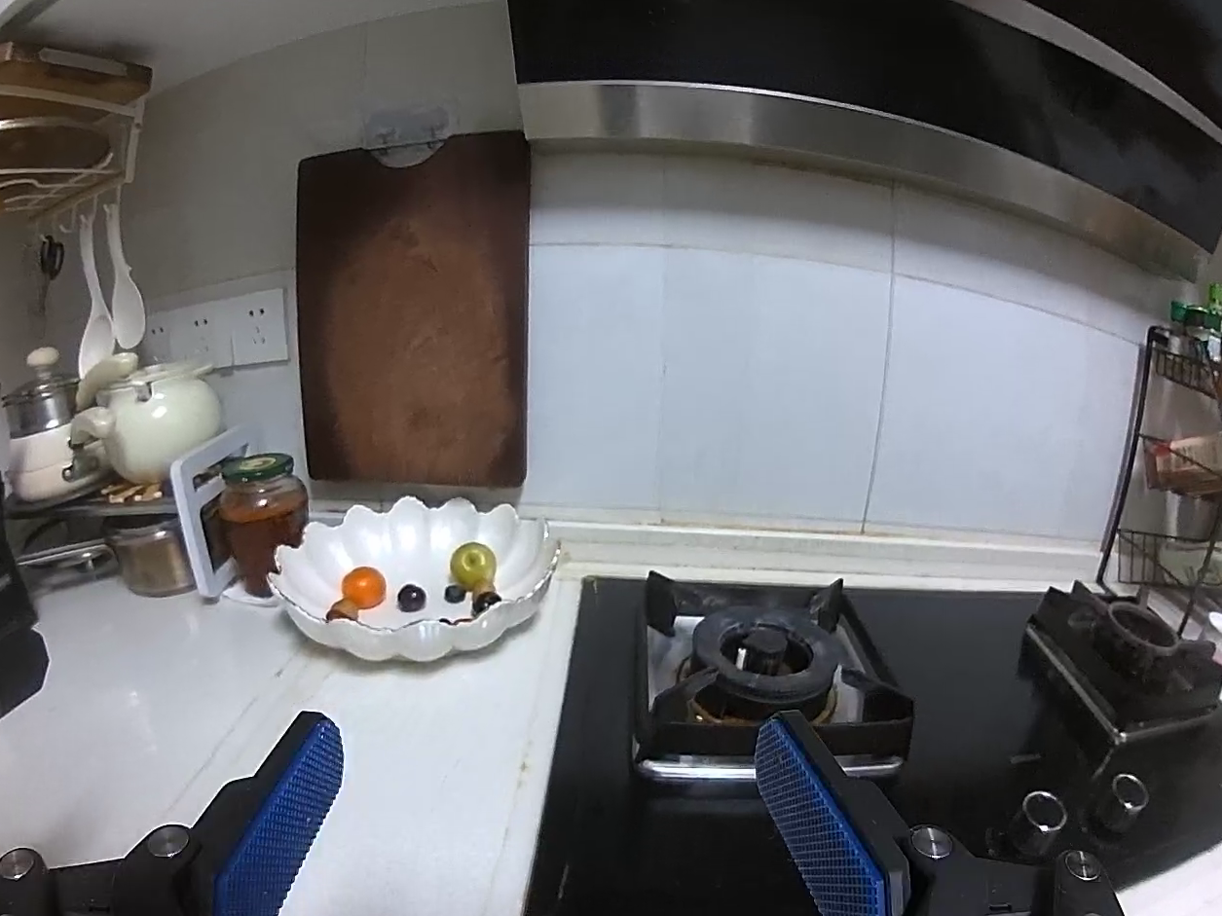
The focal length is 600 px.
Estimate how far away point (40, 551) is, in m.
0.594
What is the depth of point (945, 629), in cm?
53.3
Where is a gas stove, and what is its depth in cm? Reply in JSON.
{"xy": [1024, 722], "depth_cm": 38.6}
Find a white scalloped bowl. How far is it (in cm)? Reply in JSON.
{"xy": [413, 542], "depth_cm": 67.6}
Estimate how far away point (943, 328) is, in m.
0.545
